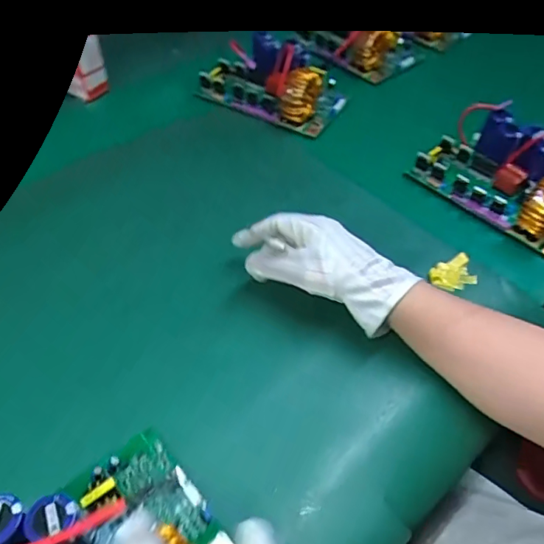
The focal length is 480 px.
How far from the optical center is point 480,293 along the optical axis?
0.488 m

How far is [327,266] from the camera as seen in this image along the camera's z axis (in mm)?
400

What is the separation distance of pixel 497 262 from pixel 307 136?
0.931 feet

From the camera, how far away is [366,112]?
2.444 ft

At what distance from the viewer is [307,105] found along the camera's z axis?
2.019 ft

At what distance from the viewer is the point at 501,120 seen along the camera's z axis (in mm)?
601

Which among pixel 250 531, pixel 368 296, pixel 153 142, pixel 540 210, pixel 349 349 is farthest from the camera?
pixel 153 142

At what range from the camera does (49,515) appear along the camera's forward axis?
0.287 m

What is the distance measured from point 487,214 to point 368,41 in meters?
0.306

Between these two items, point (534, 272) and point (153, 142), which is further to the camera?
point (153, 142)

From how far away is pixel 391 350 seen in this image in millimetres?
426

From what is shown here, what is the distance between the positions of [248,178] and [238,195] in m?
0.036

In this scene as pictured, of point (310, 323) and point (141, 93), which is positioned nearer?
point (310, 323)

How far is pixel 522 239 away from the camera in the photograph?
1.728 ft

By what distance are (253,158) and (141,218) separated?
16.4 centimetres

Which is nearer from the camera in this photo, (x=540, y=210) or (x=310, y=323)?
(x=310, y=323)

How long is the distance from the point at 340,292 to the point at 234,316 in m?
0.120

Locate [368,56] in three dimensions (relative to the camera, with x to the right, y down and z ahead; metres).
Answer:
(0.141, -0.314, 0.704)

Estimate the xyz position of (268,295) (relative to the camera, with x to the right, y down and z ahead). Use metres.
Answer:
(-0.003, 0.023, 0.458)

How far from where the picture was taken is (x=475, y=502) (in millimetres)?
512

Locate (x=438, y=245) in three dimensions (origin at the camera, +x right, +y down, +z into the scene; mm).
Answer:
(184, -30, 535)

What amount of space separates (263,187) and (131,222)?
16.2cm

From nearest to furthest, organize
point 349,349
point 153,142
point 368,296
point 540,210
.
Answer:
point 368,296 < point 349,349 < point 540,210 < point 153,142
